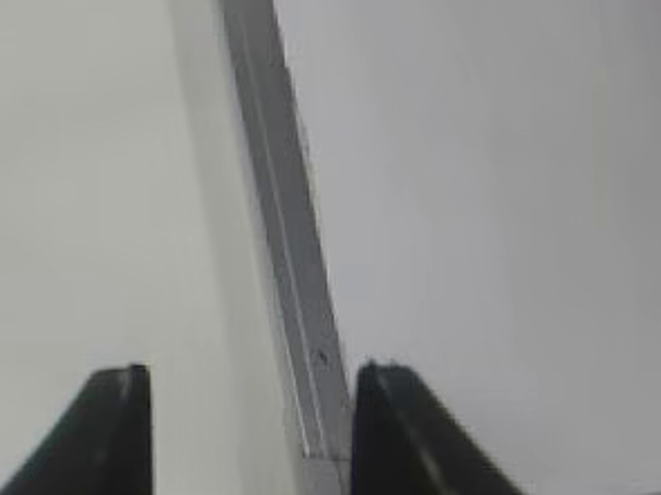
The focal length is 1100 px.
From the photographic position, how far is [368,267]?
35.4 centimetres

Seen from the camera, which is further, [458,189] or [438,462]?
[458,189]

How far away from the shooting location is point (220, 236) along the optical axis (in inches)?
13.86

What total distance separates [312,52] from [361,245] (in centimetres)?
6.6

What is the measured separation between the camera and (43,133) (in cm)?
35.1

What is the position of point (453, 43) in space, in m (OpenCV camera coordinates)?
(0.041, -0.067, 0.364)

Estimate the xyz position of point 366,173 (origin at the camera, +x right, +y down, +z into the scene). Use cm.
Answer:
(1.2, -2.4, 35.7)

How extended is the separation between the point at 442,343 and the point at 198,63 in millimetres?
119

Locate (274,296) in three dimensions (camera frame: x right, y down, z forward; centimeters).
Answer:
(-1.8, 1.6, 35.0)

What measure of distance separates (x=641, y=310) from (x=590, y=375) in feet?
0.087

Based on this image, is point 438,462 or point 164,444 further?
point 164,444

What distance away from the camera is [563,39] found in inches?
14.46

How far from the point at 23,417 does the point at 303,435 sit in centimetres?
8.7

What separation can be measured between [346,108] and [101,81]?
0.081 m

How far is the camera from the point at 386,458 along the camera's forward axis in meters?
0.099

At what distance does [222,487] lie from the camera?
34.4 centimetres

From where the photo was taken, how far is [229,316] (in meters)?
0.349

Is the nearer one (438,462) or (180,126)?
(438,462)

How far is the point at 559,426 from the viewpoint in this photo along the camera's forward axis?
353 mm

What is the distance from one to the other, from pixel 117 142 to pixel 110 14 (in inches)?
1.72

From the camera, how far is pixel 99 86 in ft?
1.162
